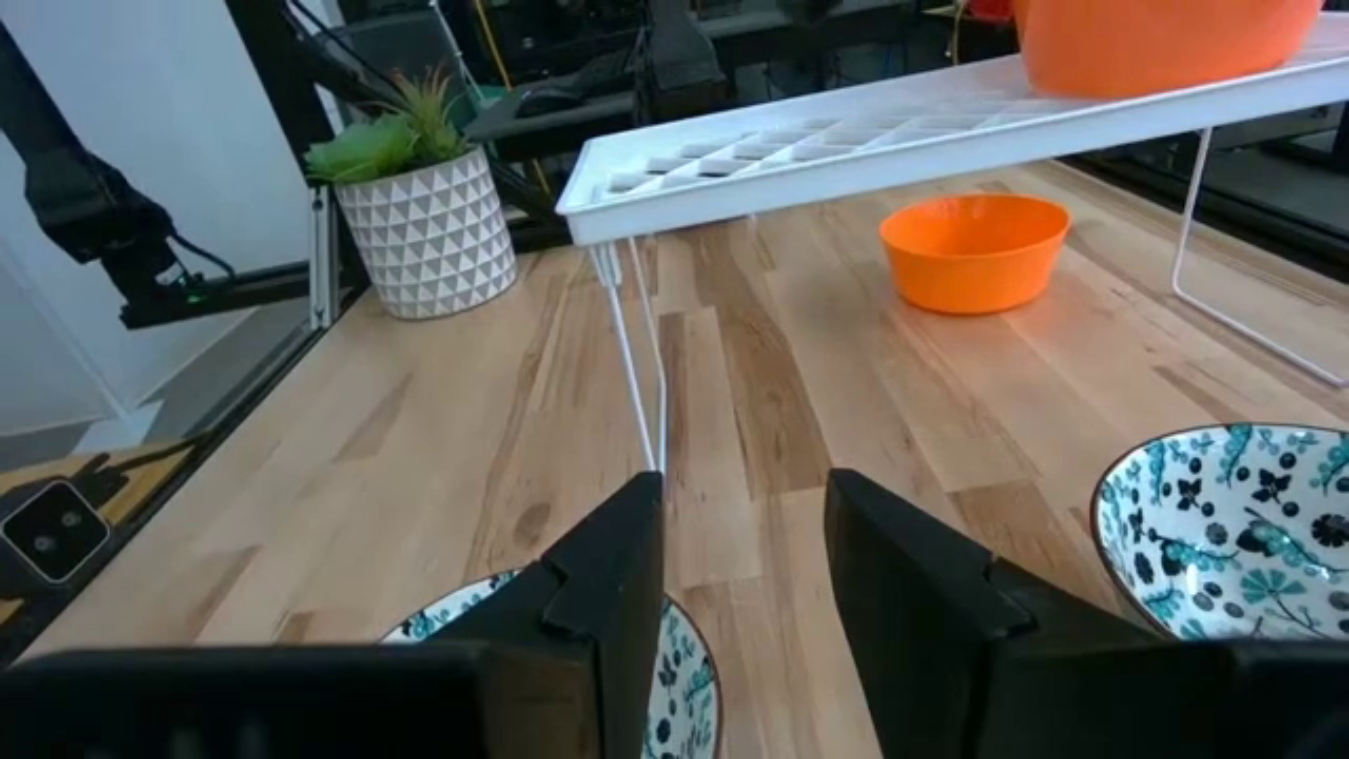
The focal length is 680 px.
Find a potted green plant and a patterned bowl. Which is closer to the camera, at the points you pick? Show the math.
Potted green plant: at (405, 169), depth: about 58.6 cm
Patterned bowl: at (1219, 502), depth: about 23.3 cm
Depths: 23.3 < 58.6
Closer: patterned bowl
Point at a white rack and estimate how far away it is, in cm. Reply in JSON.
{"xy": [667, 188], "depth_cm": 27.6}
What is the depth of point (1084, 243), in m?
0.503
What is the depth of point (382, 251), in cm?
58.4
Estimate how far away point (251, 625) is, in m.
0.318
